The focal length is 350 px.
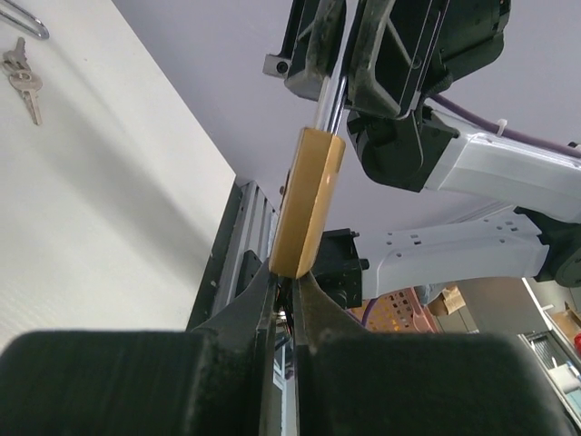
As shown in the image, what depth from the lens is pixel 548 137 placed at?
2.119ft

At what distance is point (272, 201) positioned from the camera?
2.367ft

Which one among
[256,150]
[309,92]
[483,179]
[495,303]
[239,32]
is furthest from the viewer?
[495,303]

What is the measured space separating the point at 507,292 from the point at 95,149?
39.97 inches

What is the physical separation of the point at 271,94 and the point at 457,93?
31.7cm

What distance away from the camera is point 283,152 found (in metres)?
0.66

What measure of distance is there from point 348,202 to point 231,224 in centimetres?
27.7

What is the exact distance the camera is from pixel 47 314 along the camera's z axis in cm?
21.6

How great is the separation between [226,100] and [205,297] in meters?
0.35

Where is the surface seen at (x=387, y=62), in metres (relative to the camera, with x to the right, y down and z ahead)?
(0.043, -0.073, 0.159)

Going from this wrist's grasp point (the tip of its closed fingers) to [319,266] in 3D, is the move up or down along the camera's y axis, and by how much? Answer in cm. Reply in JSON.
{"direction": "down", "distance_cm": 2.8}

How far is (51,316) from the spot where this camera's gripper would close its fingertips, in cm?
16.6

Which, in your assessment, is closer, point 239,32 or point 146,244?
point 146,244

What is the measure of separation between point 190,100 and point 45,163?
1.207ft

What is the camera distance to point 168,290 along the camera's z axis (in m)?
0.33

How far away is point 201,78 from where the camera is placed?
1.904 ft

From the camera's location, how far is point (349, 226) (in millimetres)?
767

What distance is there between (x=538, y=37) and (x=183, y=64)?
57.0 cm

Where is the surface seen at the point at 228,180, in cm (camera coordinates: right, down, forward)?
(-10.6, -7.0, 58.2)

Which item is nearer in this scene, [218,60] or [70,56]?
[70,56]

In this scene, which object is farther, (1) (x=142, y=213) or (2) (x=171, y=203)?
(2) (x=171, y=203)

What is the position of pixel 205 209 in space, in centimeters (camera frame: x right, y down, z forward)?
(-11.4, -1.8, 46.3)

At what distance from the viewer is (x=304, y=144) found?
0.10 m

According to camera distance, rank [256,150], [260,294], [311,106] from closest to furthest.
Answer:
[260,294] < [311,106] < [256,150]

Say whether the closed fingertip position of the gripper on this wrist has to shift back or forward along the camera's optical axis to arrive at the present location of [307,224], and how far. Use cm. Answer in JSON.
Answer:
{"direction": "back", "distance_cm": 4.1}

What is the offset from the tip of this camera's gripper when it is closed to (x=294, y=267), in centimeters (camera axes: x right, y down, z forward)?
(0.4, -0.5, -3.7)

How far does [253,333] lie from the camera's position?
7.7cm
